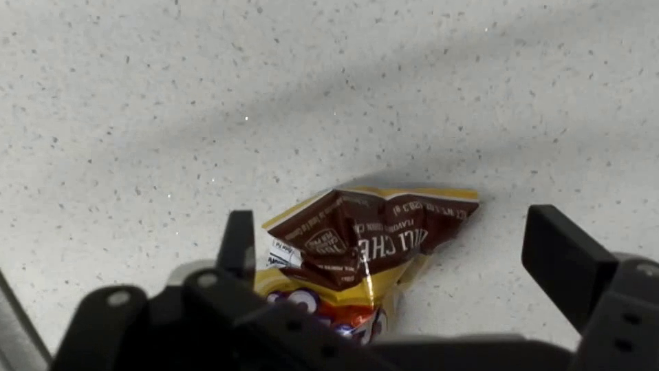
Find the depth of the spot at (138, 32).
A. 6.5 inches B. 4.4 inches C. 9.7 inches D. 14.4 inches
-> C
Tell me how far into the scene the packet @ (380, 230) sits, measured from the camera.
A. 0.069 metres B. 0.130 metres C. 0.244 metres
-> C
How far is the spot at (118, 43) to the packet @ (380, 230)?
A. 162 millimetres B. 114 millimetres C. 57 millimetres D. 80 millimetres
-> A
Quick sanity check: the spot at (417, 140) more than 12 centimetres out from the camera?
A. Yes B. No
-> A
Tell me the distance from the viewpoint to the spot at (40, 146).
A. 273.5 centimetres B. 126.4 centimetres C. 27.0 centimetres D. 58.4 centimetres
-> C
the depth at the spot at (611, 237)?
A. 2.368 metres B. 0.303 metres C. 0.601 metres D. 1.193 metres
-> B
